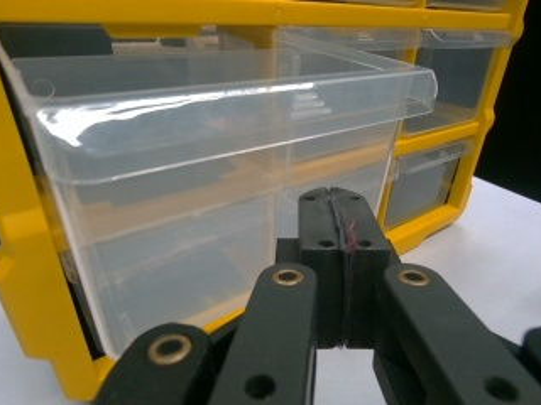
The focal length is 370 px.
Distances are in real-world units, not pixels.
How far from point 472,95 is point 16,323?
365 millimetres

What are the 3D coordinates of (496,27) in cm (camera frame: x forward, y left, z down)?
(28.3, -18.2, -14.1)

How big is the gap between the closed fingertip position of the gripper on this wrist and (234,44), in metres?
0.12

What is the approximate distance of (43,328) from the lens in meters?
0.18

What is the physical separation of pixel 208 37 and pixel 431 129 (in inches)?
8.29

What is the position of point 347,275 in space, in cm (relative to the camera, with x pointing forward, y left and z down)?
(8.5, -1.8, 1.7)

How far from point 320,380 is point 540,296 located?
220 mm

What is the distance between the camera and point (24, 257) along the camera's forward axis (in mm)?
158

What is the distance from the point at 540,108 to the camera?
3.256 ft

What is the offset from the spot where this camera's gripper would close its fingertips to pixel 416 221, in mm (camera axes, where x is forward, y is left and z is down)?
(250, -131, 13)

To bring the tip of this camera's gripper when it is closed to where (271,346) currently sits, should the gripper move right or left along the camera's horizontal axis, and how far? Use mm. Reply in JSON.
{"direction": "left", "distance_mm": 17}

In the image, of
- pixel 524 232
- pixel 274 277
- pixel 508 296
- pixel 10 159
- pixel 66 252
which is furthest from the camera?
pixel 524 232

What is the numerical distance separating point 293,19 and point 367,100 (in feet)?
0.20

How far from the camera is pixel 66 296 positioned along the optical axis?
17.6 centimetres

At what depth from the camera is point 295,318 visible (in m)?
0.06

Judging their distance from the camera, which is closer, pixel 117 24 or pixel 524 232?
pixel 117 24

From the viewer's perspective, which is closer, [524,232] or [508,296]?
[508,296]

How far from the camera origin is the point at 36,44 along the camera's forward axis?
138 millimetres

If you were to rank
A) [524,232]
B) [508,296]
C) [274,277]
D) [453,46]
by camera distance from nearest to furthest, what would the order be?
1. [274,277]
2. [453,46]
3. [508,296]
4. [524,232]

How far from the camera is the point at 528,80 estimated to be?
0.99 metres

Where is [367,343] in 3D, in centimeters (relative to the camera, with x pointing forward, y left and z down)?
(8.6, -2.3, 3.4)

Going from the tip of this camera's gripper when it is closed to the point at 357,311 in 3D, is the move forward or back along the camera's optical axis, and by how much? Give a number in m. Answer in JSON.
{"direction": "back", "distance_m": 0.027}

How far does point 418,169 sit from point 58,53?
265mm

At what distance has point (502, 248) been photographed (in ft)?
1.21

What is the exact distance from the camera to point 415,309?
0.06m

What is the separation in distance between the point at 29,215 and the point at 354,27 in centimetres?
19.0

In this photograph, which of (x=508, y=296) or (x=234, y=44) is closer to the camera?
(x=234, y=44)
